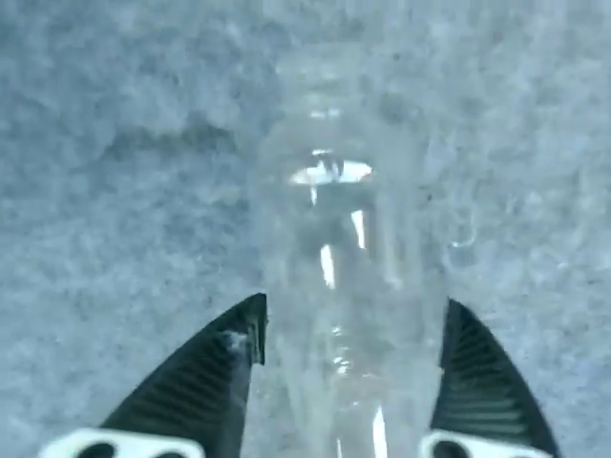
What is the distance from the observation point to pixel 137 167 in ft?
0.411

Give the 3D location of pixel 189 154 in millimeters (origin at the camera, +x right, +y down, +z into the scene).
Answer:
(-36, -22, 124)

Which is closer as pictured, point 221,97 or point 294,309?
point 221,97

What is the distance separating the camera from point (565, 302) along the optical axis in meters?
0.141

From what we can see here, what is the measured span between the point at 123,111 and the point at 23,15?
3.4cm

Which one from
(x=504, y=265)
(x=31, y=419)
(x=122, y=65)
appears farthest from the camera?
(x=31, y=419)

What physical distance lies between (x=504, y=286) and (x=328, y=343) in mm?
59

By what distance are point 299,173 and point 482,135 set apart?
5.3 centimetres

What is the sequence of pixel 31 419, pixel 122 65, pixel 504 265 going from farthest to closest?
pixel 31 419 → pixel 504 265 → pixel 122 65

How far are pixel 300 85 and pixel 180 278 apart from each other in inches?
2.79

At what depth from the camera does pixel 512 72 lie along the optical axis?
116mm

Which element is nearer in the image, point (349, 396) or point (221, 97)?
point (221, 97)

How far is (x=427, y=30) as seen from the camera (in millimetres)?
113

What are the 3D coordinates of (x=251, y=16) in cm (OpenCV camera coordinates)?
(-1.7, -5.5, 11.2)

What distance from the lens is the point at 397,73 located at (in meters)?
0.116

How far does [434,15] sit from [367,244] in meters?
0.066

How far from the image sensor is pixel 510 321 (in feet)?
0.472

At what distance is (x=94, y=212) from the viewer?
130 mm

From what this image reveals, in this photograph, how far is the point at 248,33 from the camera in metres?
0.113

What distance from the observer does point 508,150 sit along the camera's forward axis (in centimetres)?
12.2

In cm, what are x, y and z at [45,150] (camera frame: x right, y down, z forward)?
(-7.8, -2.3, 12.3)

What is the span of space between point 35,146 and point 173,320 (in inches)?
2.62
